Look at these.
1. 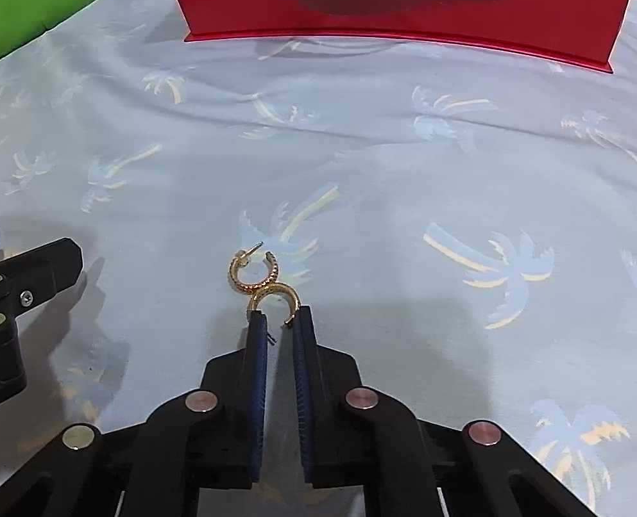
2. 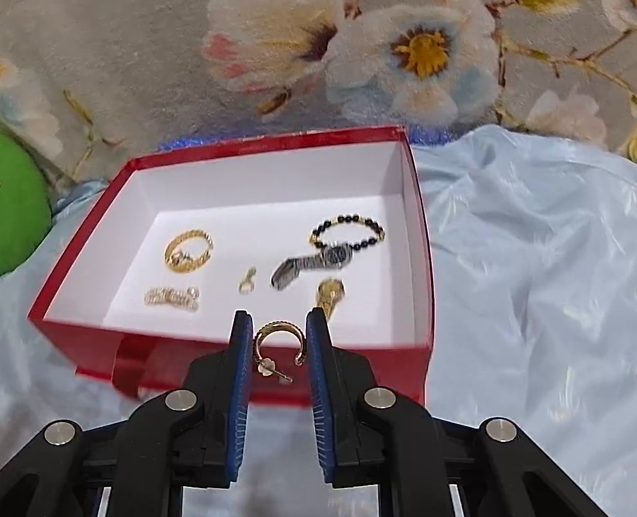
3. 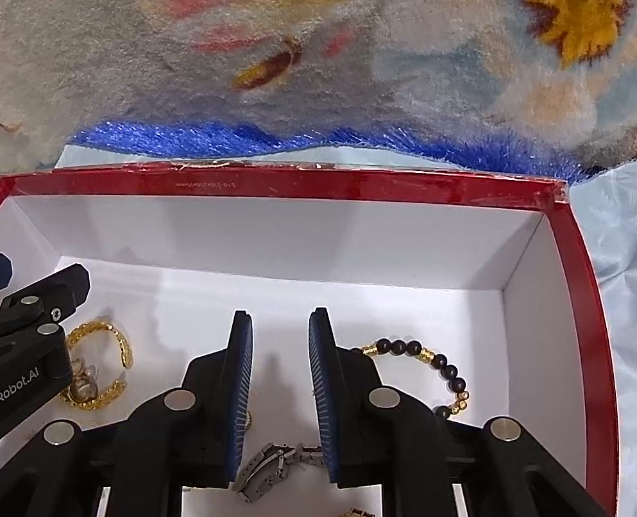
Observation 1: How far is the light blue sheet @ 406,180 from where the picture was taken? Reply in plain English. Looks like 16.2 cm.
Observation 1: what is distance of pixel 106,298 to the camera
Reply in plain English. Its depth is about 14.4 cm.
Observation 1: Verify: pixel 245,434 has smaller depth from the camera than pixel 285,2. Yes.
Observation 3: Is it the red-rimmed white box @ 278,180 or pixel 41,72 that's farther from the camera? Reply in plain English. Pixel 41,72 is more distant.
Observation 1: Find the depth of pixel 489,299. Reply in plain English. Roughly 12.9 cm from the viewpoint.
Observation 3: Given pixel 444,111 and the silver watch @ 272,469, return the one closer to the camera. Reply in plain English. The silver watch @ 272,469 is closer to the camera.
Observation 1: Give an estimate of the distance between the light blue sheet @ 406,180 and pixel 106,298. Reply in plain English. Straight line: 13.3 cm.
